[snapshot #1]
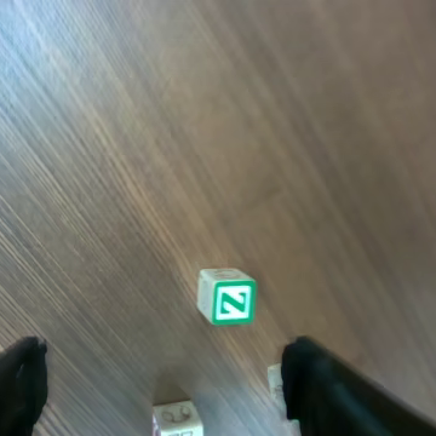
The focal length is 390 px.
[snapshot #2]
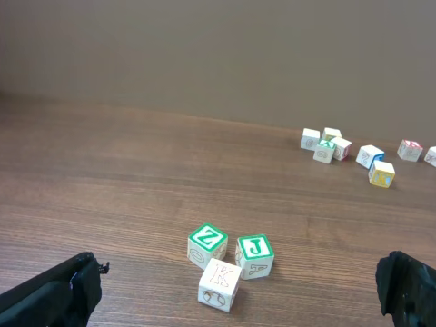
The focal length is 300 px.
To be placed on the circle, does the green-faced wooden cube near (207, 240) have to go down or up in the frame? down
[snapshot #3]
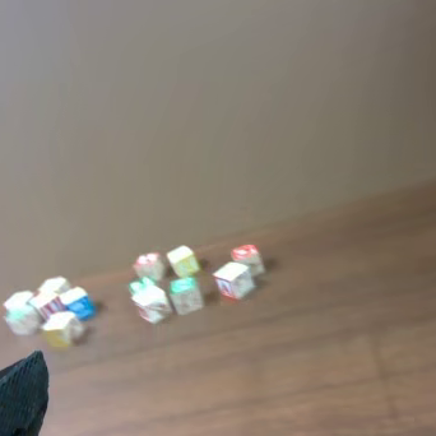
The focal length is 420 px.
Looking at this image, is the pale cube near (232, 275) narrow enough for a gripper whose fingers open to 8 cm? yep
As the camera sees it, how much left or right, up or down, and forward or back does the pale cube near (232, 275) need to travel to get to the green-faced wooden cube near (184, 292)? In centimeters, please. left by 5.6 / down by 2.0 / forward by 0.5
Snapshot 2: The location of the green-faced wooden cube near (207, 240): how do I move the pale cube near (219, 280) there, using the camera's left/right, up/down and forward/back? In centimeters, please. left by 1.5 / up by 2.5 / forward by 3.8
